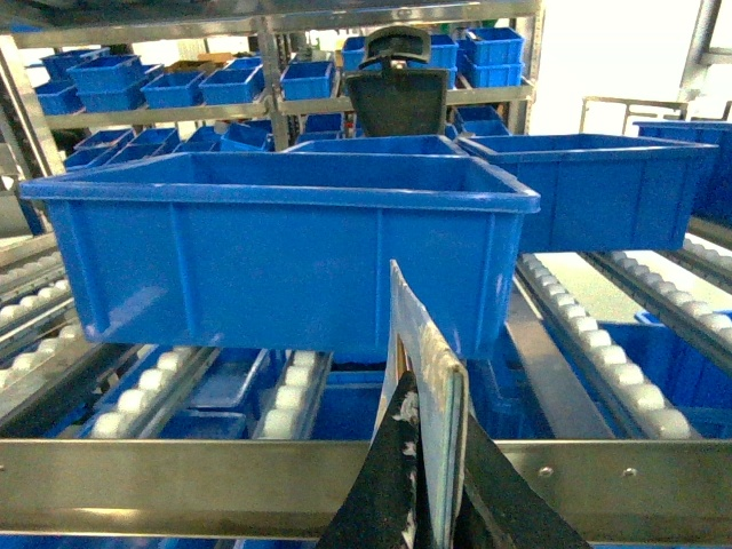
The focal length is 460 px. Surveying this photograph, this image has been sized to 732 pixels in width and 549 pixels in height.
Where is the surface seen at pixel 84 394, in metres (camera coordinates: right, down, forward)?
(-0.292, 0.108, 0.454)

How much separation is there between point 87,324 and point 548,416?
44.4 centimetres

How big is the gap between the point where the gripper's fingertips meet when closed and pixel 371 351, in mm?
349

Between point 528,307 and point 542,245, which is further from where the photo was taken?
point 542,245

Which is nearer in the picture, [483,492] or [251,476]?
[483,492]

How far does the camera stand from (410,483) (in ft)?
0.219

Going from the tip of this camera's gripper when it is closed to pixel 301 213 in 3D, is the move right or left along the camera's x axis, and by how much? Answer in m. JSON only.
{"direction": "left", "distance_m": 0.075}

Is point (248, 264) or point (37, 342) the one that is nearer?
point (248, 264)

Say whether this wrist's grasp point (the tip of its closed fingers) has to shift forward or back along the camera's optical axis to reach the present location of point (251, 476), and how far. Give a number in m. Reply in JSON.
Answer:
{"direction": "forward", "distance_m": 0.205}

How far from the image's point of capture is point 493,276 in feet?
1.342

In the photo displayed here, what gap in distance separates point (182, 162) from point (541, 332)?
1.869 ft

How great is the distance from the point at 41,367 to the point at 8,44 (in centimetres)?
77.1

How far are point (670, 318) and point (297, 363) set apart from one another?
46.8 centimetres

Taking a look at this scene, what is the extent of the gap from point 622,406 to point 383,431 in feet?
1.259

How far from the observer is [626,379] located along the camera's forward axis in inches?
16.41

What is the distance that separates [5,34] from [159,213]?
0.796 m

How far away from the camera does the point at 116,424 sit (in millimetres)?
382

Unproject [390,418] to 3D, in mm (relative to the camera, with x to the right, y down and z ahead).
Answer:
(2, 22, 78)

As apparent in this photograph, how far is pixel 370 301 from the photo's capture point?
1.396 feet

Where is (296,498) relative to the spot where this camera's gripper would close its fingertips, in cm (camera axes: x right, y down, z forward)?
(-6.2, 11.6, 19.8)

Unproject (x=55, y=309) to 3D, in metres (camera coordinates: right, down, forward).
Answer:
(-0.521, 0.039, 0.738)

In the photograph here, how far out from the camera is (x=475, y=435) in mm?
75

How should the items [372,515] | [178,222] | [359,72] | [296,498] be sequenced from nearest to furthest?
1. [372,515]
2. [296,498]
3. [178,222]
4. [359,72]

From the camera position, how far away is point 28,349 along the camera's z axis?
25.92 inches

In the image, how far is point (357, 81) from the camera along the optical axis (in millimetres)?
1848

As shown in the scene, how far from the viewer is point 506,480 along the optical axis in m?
0.067

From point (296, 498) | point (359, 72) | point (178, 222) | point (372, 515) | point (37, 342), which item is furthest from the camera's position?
point (359, 72)
